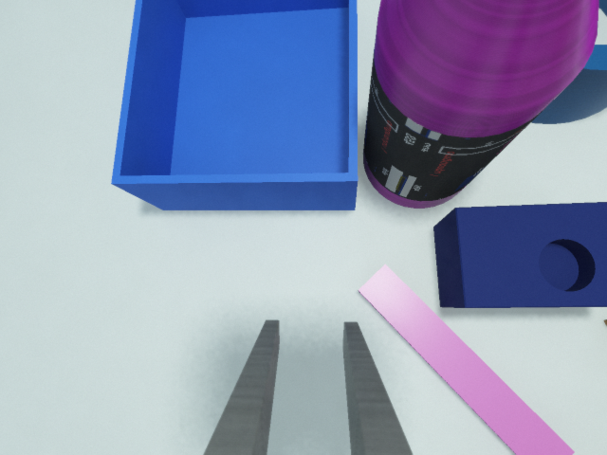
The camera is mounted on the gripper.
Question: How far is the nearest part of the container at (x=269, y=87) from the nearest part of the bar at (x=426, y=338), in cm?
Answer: 3.4

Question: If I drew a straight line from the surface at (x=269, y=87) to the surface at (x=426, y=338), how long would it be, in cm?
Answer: 16.3

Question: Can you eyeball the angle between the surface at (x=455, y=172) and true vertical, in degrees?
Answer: 0

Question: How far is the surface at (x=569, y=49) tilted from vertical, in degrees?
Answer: 30

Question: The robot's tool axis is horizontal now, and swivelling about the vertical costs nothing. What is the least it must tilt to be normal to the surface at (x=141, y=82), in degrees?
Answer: 0

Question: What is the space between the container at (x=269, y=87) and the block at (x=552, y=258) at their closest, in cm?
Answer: 4.2

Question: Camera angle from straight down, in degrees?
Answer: 13

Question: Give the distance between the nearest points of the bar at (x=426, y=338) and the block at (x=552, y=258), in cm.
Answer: 0.5

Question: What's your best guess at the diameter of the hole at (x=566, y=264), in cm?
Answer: 2.1

